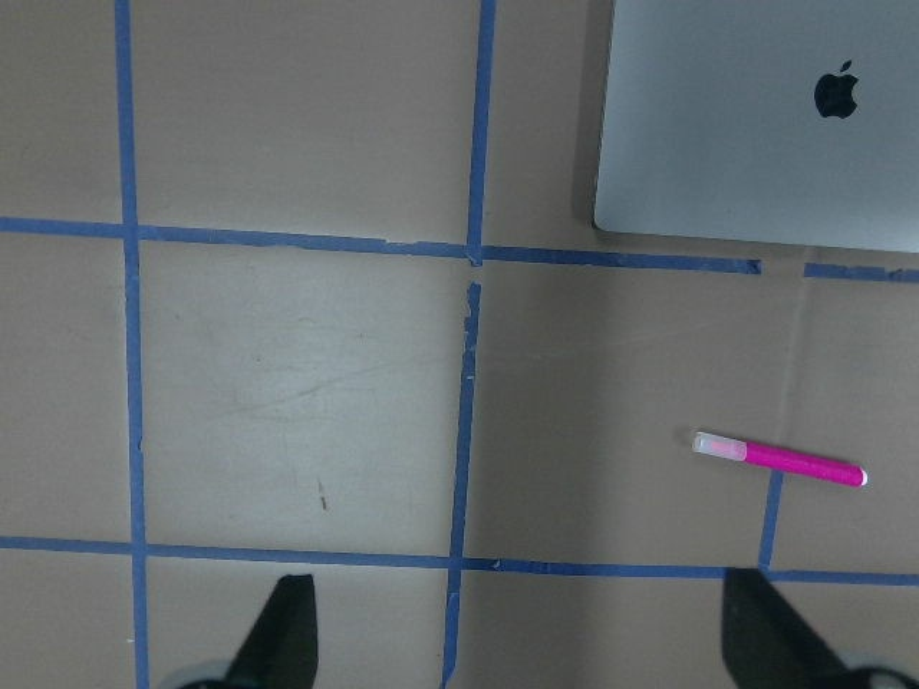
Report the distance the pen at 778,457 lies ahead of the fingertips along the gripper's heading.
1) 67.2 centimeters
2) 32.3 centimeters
2
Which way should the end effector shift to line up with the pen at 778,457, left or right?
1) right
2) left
1
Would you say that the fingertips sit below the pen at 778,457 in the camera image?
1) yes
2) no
1
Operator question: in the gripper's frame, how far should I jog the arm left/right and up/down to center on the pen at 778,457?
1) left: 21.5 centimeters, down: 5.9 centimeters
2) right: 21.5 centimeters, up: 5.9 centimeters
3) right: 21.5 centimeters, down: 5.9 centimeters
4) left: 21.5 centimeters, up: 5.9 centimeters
3
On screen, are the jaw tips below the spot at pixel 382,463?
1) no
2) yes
2
